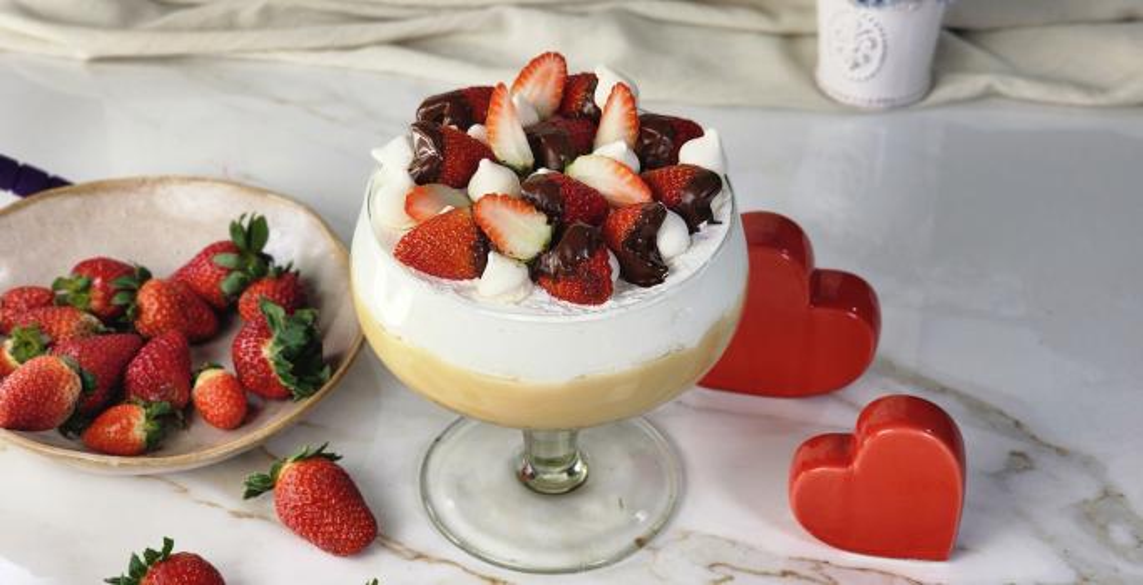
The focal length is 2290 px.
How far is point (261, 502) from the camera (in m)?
0.904
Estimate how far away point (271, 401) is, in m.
0.931
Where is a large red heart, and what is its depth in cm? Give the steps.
Location: (796, 320)
Edges: (787, 218), (801, 395)
Span in the image = √((801 − 787)² + (395 − 218)²) = 178 px
Physical span ≈ 7.3 cm
Distance = focal length × physical span / span in the image = 2290 × 7.3 / 178 = 93.9 cm
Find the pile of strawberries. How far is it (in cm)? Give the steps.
Location: (552, 193)
Edges: (411, 176), (719, 189)
Span in the image = √((719 − 411)² + (189 − 176)²) = 308 px
Physical span ≈ 10.9 cm
Distance = focal length × physical span / span in the image = 2290 × 10.9 / 308 = 81.0 cm
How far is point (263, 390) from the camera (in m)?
0.925
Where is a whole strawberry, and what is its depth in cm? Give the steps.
Location: (318, 502)
Edges: (271, 467), (371, 542)
Span in the image = √((371 − 271)² + (542 − 467)²) = 125 px
Physical span ≈ 4.8 cm
Distance = focal length × physical span / span in the image = 2290 × 4.8 / 125 = 87.9 cm
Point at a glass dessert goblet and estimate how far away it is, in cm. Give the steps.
Location: (550, 398)
Edges: (406, 385), (717, 358)
Span in the image = √((717 − 406)² + (385 − 358)²) = 312 px
Physical span ≈ 11.2 cm
Distance = focal length × physical span / span in the image = 2290 × 11.2 / 312 = 82.2 cm
